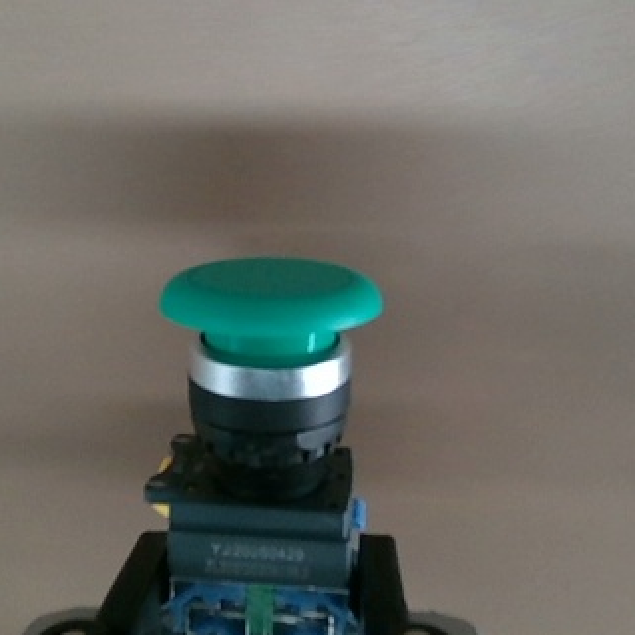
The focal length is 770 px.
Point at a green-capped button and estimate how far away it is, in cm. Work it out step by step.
Location: (269, 313)
Endpoints: (162, 312), (379, 312)
Size in the image = 379 - 162 = 217 px
Actual size: about 3.8 cm
Depth = focal length * actual size / size in the image = 770 * 3.8 / 217 = 13.5 cm
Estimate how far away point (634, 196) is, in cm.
22.6
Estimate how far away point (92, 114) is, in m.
0.222
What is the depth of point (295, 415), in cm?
12.9
